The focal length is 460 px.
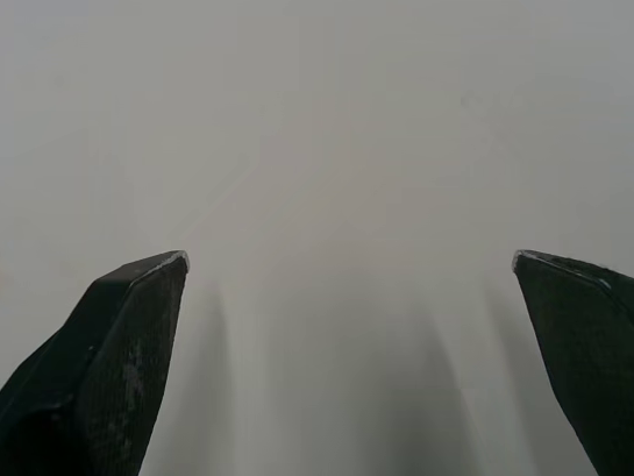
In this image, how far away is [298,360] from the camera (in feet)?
0.393

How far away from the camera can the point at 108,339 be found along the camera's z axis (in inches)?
2.48

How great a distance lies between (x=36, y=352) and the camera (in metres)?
0.064

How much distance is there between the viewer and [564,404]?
8.4cm

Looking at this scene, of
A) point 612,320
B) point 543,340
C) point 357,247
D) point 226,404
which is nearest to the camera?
point 612,320

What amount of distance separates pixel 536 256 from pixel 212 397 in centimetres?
8.1

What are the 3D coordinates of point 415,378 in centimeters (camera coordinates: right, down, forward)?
(2.5, 3.6, 11.7)

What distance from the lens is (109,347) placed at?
0.063 m

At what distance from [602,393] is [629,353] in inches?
0.40

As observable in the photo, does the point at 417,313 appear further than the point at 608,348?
Yes

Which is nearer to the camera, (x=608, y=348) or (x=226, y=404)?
(x=608, y=348)

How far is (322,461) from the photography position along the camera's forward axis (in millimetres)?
107

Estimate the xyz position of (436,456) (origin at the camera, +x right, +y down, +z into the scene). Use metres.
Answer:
(0.028, 0.051, 0.108)

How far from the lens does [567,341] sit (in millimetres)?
81

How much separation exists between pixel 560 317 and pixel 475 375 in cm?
4.0

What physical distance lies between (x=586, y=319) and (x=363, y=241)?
67 mm

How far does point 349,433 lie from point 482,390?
0.114 feet

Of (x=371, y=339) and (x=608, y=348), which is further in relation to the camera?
(x=371, y=339)

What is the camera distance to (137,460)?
0.242ft

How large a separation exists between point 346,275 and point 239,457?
5.4 centimetres

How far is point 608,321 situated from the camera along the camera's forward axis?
70 millimetres

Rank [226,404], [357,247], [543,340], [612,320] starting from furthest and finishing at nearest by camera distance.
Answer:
[357,247], [226,404], [543,340], [612,320]

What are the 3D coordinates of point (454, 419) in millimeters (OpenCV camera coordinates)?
(33, 44, 112)
